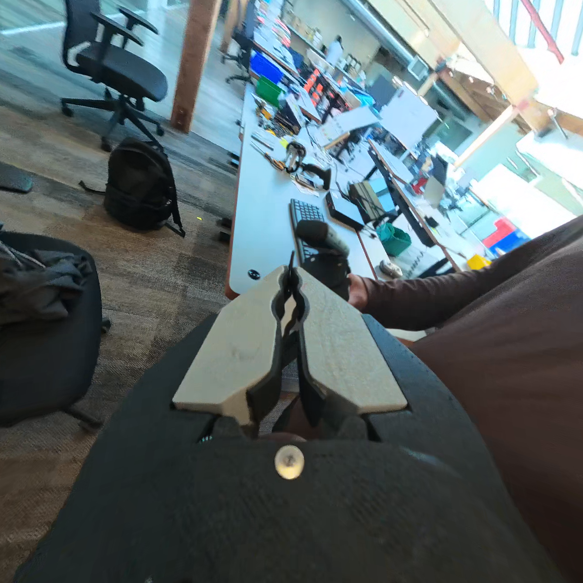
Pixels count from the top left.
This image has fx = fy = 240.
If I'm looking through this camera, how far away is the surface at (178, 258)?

58.9in.

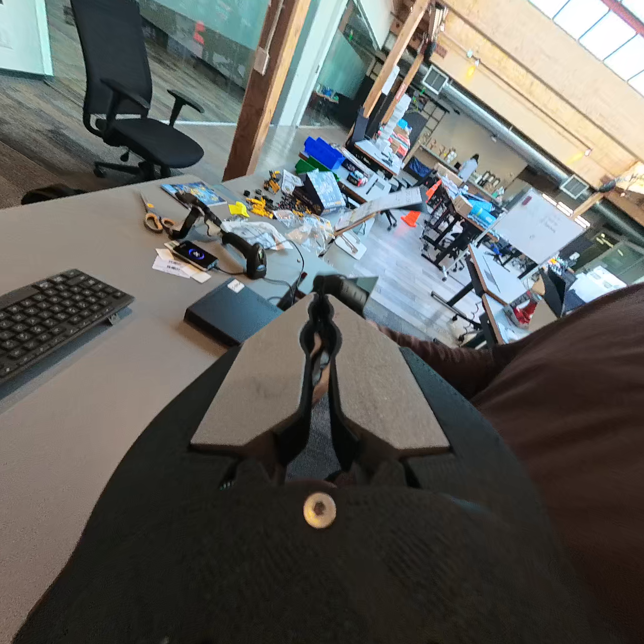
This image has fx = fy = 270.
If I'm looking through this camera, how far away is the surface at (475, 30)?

186.0in.

